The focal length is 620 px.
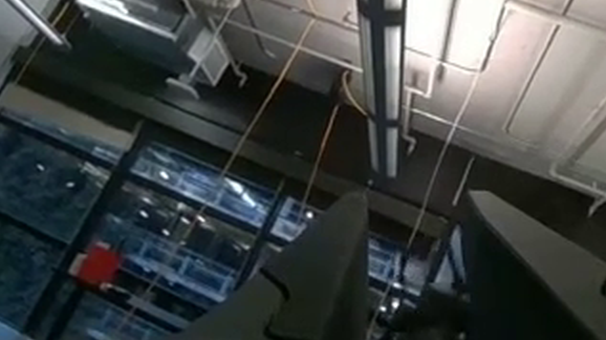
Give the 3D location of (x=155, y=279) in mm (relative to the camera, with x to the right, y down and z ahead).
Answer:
(-871, 652, 3909)

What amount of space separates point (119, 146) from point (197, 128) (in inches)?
20.91

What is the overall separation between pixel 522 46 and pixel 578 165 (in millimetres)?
1060

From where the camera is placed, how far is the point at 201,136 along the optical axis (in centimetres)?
432.3

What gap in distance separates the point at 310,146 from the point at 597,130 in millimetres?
1854

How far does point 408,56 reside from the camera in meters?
3.352

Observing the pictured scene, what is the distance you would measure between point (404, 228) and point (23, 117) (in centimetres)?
272.9

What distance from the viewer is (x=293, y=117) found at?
4.315 m

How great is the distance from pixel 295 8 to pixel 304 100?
89.9 centimetres

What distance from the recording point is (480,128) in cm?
373.4

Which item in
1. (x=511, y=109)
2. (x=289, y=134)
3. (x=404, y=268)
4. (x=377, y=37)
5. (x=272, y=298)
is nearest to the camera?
(x=272, y=298)

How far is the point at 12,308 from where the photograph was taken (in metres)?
3.924

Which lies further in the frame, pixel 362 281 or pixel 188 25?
pixel 188 25

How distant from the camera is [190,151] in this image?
14.047ft

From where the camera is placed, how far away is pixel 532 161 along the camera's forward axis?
369.2 centimetres

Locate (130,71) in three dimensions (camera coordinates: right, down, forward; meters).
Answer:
(-1.230, -0.718, 4.570)

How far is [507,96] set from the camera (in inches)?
128.42

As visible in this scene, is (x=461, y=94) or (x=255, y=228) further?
(x=255, y=228)

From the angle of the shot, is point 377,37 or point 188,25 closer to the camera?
point 377,37

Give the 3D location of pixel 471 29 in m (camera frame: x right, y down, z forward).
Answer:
(0.818, -0.681, 2.901)

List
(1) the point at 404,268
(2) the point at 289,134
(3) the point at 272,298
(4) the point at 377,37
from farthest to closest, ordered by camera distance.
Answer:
(2) the point at 289,134 → (1) the point at 404,268 → (4) the point at 377,37 → (3) the point at 272,298

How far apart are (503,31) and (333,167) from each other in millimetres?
1646

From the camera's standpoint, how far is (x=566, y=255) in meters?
0.077
